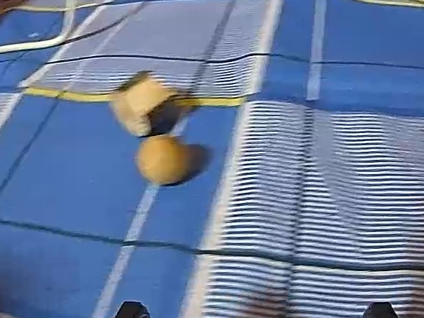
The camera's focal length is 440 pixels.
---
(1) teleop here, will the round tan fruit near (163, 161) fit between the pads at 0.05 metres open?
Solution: yes
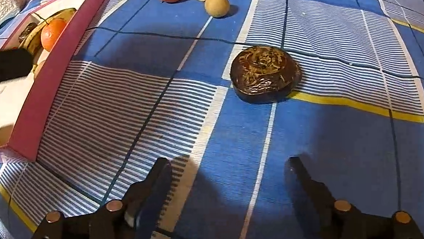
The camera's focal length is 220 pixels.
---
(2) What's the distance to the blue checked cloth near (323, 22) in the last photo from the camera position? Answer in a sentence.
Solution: It's 0.204 metres away.
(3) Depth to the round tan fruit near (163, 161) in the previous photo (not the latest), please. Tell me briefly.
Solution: Estimated at 0.213 metres.
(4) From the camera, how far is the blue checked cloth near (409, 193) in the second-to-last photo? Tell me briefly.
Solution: Estimated at 0.207 metres.
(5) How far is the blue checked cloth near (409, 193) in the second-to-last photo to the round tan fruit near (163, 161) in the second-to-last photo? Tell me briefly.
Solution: About 0.122 metres, straight-line.
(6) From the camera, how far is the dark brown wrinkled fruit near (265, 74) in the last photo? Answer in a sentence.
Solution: I'd estimate 0.135 metres.
